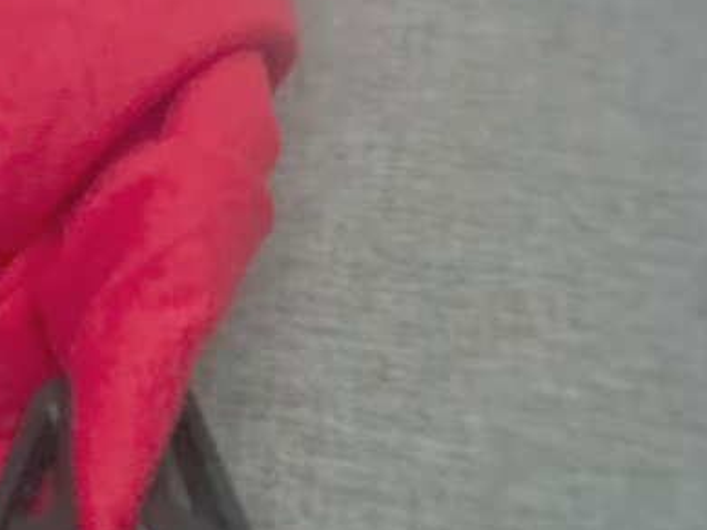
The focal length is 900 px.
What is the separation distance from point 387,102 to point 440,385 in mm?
44

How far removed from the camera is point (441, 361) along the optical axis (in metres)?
0.112

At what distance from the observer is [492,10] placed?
0.478 ft

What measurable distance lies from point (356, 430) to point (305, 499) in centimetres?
1.0

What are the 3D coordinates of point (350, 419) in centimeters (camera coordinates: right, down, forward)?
(0.0, 1.8, 10.7)

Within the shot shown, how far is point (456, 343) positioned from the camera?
0.114 meters

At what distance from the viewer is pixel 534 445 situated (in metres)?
0.107

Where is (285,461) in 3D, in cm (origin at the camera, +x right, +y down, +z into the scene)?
(-0.8, 2.3, 10.4)

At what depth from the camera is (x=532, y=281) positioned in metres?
0.119

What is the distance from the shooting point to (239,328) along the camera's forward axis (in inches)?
4.41

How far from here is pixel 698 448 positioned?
10.9 centimetres

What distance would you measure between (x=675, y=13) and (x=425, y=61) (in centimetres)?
3.6

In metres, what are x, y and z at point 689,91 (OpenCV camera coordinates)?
(0.043, -0.023, 0.138)

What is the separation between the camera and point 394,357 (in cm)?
11.2

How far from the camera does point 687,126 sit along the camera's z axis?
134 mm
